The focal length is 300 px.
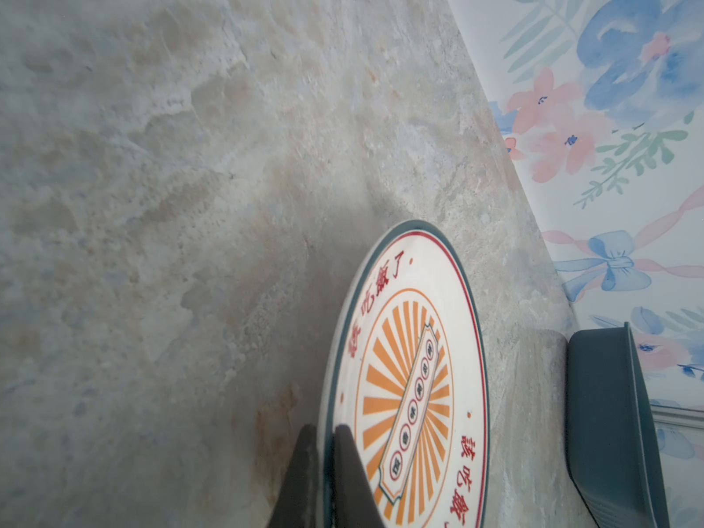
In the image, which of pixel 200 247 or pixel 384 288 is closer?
pixel 200 247

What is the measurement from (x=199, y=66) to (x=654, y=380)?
99.8cm

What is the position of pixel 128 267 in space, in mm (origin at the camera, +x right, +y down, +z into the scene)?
(-65, 1, 81)

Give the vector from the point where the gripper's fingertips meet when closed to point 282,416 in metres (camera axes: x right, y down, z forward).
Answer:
(-0.020, 0.002, 0.016)

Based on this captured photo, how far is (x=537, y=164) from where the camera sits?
1.436 feet

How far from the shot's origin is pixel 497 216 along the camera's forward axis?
0.325 meters

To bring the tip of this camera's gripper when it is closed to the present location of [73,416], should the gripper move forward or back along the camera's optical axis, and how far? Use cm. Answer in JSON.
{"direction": "back", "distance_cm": 2.6}

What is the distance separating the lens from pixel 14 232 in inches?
2.58

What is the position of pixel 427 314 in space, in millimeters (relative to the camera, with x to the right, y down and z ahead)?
(44, 28, 180)

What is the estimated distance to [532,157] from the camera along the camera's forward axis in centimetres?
43.2

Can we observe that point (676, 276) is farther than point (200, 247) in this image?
Yes

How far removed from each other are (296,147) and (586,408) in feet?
1.598

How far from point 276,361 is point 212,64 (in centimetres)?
10.9

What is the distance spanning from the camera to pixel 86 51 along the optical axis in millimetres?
82

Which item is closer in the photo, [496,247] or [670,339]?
[496,247]

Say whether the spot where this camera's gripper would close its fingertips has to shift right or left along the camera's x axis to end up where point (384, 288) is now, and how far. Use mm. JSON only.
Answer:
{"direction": "right", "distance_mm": 23}

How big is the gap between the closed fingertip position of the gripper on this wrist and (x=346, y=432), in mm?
11

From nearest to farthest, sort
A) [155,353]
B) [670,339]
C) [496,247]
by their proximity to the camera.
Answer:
[155,353] → [496,247] → [670,339]

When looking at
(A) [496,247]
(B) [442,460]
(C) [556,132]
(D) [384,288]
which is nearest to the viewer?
(D) [384,288]

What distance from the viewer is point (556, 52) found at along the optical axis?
347mm

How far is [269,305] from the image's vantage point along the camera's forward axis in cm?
11.3

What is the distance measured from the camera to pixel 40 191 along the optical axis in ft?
0.230

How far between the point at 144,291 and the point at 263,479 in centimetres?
7.3

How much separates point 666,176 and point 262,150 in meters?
0.519

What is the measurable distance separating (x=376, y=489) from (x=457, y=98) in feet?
0.973

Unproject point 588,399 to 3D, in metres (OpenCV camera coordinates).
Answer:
(0.311, 0.168, 0.413)

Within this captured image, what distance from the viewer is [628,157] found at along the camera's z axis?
402mm
